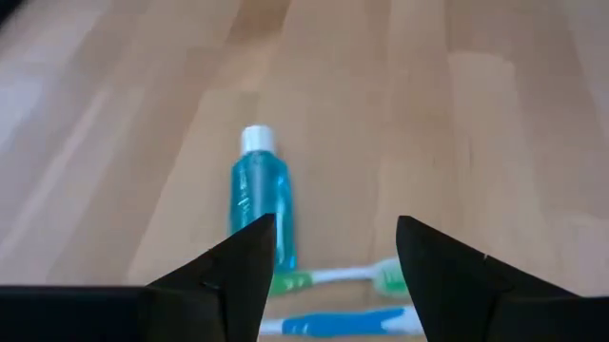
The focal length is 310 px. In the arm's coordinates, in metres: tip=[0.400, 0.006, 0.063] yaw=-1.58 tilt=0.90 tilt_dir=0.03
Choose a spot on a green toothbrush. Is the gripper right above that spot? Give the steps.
Green toothbrush: at (328, 278)
Spot straight below the gripper: (333, 274)
Offset right in the picture ≈ -0.002 m
Offset up in the picture ≈ -0.002 m
Picture right, in the arm's axes = (cos(yaw), sin(yaw)) = (cos(-1.58), sin(-1.58)) = (-0.009, -1.000)
Picture up, in the arm's axes = (-sin(yaw), cos(yaw)) = (1.000, -0.009)
Move = offset right × picture right + offset up × picture up = -0.002 × (-0.009, -1.000) + (-0.002) × (1.000, -0.009) = (-0.002, 0.002) m
Goal = tip + move = (0.400, 0.006) + (-0.002, 0.002) = (0.398, 0.008) m
Length of the move = √((-0.002)² + 0.002²) = 0.003 m
Lined up (within 0.02 m)? 0.003 < 0.02, so yes
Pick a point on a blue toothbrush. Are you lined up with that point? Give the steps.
Blue toothbrush: at (343, 321)
Spot straight below the gripper: (333, 274)
Offset right in the picture ≈ 0.004 m
Offset up in the picture ≈ -0.024 m
Picture right, in the arm's axes = (cos(yaw), sin(yaw)) = (cos(-1.58), sin(-1.58)) = (-0.009, -1.000)
Picture up, in the arm's axes = (-sin(yaw), cos(yaw)) = (1.000, -0.009)
Move = offset right × picture right + offset up × picture up = 0.004 × (-0.009, -1.000) + (-0.024) × (1.000, -0.009) = (-0.024, -0.004) m
Goal = tip + move = (0.400, 0.006) + (-0.024, -0.004) = (0.376, 0.002) m
Length of the move = √((-0.024)² + (-0.004)²) = 0.024 m
Lined up (within 0.02 m)? 0.024 ≥ 0.02, so no
